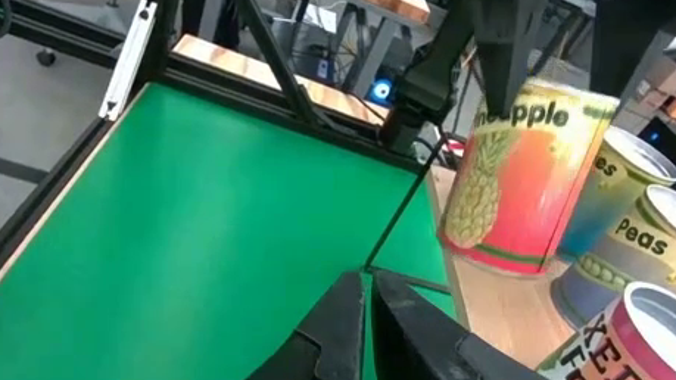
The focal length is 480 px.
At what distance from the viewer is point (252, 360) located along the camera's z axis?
38.1 centimetres

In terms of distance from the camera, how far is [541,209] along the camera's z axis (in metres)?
0.24

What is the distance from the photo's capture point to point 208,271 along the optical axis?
43.4 cm

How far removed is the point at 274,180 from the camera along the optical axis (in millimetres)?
578

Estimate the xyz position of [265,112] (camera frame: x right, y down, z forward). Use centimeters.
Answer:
(-10.0, -10.6, 66.9)

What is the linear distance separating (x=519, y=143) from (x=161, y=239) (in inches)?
13.13

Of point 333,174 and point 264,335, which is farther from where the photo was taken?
point 333,174

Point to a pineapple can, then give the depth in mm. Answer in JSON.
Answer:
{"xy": [526, 176], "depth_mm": 239}

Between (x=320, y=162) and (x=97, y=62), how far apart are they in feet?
1.05

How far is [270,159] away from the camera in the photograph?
1.991 feet

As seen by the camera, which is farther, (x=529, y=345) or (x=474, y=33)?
(x=529, y=345)

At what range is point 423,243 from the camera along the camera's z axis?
59.0cm

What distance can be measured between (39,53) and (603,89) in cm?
226.5

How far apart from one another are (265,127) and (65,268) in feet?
1.12

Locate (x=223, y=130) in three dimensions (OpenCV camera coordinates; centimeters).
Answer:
(-14.8, -7.6, 62.2)

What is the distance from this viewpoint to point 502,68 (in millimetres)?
230

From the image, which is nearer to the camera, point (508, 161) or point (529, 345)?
point (508, 161)

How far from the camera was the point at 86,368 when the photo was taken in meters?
0.33
